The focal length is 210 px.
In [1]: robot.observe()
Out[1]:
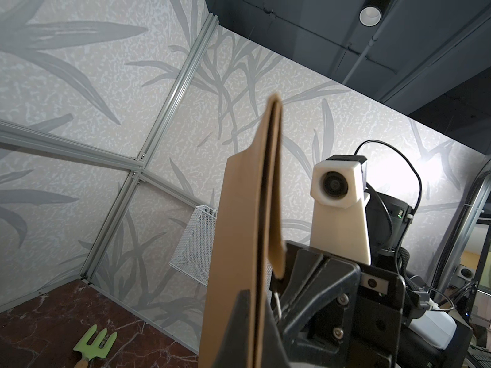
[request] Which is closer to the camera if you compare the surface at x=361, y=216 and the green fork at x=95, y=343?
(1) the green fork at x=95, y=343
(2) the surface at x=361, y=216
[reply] (2) the surface at x=361, y=216
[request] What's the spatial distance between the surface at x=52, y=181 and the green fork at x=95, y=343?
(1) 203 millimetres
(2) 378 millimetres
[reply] (2) 378 millimetres
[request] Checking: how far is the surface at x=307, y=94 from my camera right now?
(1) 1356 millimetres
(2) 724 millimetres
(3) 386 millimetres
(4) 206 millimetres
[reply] (2) 724 millimetres
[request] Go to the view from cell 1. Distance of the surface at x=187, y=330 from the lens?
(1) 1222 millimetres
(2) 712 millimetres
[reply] (2) 712 millimetres
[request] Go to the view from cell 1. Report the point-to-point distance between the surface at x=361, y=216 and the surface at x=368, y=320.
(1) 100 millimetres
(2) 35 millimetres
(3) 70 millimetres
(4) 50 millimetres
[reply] (3) 70 millimetres
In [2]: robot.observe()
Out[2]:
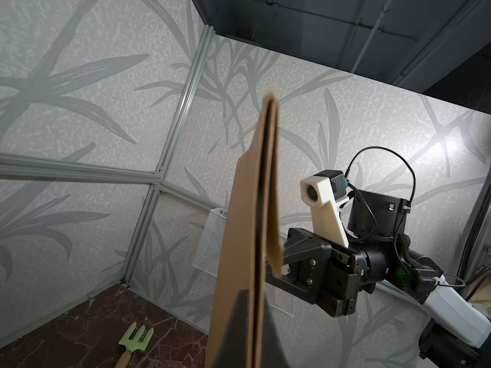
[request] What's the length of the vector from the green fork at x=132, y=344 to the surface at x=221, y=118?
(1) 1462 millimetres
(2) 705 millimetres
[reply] (2) 705 millimetres
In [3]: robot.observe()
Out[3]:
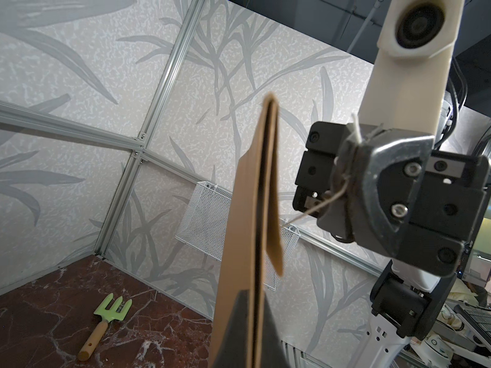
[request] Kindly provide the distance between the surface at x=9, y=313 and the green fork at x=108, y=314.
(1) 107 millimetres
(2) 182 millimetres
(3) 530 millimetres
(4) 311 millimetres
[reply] (2) 182 millimetres
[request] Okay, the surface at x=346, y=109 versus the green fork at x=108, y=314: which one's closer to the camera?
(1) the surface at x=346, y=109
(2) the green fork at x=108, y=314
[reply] (2) the green fork at x=108, y=314
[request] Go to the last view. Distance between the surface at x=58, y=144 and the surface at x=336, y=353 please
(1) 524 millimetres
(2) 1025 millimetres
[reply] (2) 1025 millimetres
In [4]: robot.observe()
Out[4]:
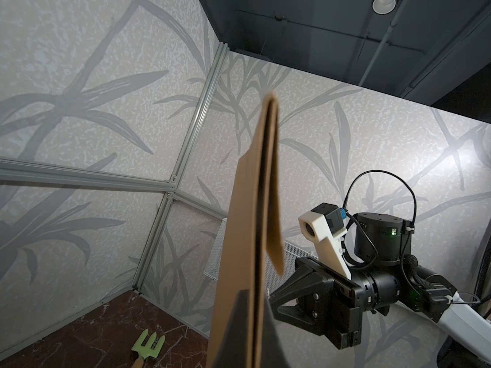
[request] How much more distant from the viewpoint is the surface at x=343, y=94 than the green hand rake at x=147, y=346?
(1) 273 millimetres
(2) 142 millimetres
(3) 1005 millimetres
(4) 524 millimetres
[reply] (2) 142 millimetres
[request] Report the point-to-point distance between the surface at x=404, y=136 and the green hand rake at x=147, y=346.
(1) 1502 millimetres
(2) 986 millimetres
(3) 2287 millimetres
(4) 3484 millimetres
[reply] (2) 986 millimetres
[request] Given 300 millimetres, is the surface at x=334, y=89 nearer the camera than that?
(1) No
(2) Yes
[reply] (1) No
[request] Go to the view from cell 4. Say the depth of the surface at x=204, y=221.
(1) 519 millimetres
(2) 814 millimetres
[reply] (2) 814 millimetres
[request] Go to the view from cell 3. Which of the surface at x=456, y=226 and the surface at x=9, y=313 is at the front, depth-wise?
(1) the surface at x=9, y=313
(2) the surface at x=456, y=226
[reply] (2) the surface at x=456, y=226
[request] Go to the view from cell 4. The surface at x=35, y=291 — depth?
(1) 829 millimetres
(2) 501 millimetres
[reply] (2) 501 millimetres
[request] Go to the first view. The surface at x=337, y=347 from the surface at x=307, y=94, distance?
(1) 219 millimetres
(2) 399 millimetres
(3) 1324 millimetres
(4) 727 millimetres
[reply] (4) 727 millimetres
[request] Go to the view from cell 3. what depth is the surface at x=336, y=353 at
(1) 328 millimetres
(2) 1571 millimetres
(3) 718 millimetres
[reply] (3) 718 millimetres
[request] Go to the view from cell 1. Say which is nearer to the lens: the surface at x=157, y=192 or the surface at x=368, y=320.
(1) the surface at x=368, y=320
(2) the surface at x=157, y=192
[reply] (1) the surface at x=368, y=320
